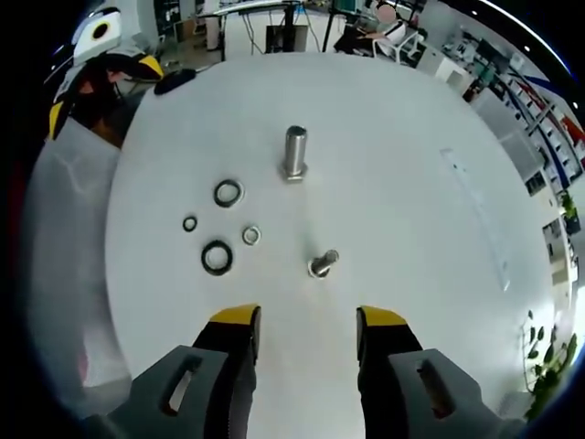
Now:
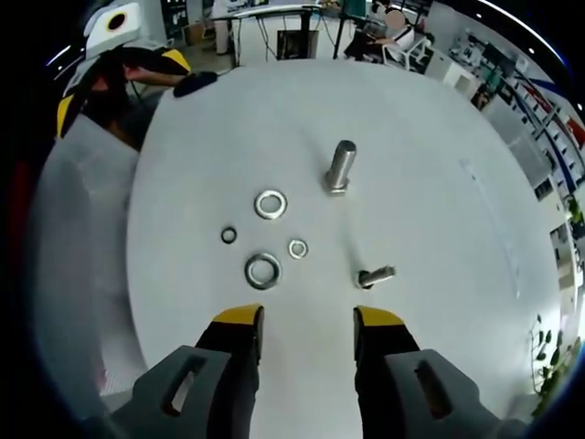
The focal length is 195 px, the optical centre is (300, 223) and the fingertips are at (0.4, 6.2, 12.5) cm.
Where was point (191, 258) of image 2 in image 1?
[157, 246]
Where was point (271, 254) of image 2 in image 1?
[226, 241]
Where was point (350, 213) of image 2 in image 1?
[306, 200]
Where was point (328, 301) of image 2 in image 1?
[283, 288]
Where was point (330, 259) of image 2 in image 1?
[283, 245]
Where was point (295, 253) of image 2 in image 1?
[248, 239]
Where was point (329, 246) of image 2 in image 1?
[282, 233]
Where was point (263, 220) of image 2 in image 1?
[222, 209]
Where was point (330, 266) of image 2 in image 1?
[283, 253]
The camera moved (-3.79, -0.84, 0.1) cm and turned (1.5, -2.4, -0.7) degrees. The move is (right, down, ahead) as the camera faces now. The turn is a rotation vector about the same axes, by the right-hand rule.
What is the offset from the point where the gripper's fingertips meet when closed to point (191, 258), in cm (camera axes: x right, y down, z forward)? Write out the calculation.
Same point in image 1: (157, 246)
Lens distortion: too large to triangulate
Depth: about 17.7 cm
Right of the camera: about -11.3 cm
Down from the camera: about 3.6 cm
Offset = (right, down, depth) - fingertips = (-11.3, 3.6, 17.7) - (0.4, 6.2, 12.5) = (-11.7, -2.6, 5.2) cm
Between the fingers? no
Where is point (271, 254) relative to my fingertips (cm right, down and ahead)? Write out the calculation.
Same point in image 1: (226, 241)
Lens distortion: too large to triangulate
Depth: about 18.4 cm
Right of the camera = (x - centre x) * depth / focal length = (271 - 300) * 18.4 / 195 = -2.7 cm
Down from the camera = (y - centre y) * depth / focal length = (254 - 223) * 18.4 / 195 = 2.9 cm
Offset = (right, down, depth) - fingertips = (-2.7, 2.9, 18.4) - (0.4, 6.2, 12.5) = (-3.1, -3.3, 5.9) cm
Between the fingers? no
